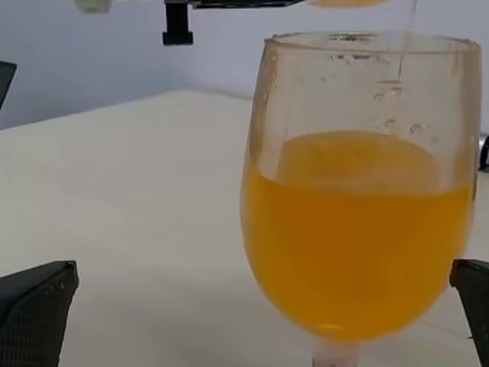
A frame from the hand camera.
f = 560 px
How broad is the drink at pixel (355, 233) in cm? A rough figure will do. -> approx. 7 cm
